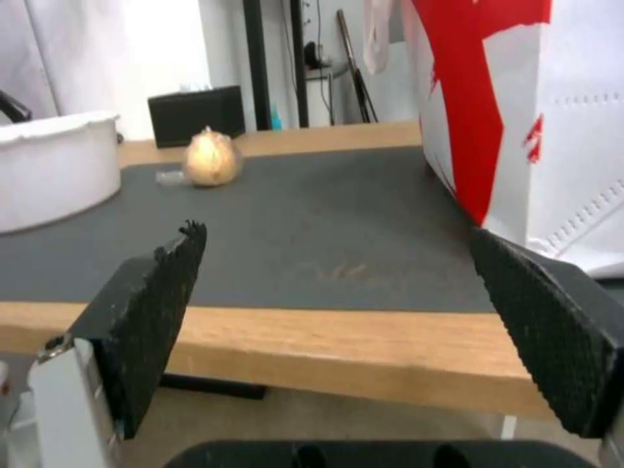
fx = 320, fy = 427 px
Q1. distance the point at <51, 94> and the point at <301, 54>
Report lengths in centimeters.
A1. Straight line: 93.6 cm.

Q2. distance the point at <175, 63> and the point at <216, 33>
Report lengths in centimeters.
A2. Straight line: 13.0 cm.

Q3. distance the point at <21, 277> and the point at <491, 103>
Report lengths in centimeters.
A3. Straight line: 46.6 cm.

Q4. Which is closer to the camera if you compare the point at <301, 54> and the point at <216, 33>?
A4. The point at <216, 33>, I think.

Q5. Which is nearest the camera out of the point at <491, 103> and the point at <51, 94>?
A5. the point at <491, 103>

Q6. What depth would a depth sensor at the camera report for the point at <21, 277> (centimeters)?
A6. Depth: 33.5 cm.

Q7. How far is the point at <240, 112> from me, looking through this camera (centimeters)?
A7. Approximately 84.7 cm.

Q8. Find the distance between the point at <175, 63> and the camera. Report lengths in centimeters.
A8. That's 87.5 cm.

